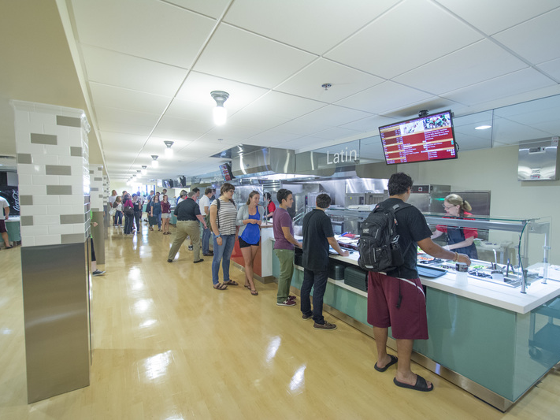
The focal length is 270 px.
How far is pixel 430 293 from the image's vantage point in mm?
2506

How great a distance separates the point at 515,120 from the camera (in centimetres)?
379

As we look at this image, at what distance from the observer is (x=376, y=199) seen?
6.50 meters

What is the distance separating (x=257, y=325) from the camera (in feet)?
11.2

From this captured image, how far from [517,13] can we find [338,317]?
10.9 feet

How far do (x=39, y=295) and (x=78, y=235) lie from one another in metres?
0.52

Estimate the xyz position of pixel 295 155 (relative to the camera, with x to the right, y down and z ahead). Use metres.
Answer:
(0.41, -1.39, 7.02)

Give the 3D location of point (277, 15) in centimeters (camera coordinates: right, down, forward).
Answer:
(-1, -122, 172)

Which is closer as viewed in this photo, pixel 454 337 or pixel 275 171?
pixel 454 337

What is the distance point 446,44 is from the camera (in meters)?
2.03

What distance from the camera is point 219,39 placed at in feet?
6.59

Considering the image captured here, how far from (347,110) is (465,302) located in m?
2.63

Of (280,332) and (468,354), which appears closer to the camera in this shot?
(468,354)

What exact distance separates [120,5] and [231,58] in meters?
0.85

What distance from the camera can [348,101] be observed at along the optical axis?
331cm

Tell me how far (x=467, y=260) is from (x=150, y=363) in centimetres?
309

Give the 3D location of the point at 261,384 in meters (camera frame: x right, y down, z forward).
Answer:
(-0.15, 1.50, 2.37)

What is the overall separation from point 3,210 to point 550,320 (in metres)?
11.7

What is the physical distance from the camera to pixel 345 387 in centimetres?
233

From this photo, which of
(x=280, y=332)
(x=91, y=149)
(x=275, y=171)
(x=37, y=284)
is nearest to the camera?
(x=37, y=284)

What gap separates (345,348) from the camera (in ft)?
9.52

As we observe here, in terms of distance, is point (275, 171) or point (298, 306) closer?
point (298, 306)

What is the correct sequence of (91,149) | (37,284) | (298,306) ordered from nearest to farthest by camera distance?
(37,284) < (298,306) < (91,149)
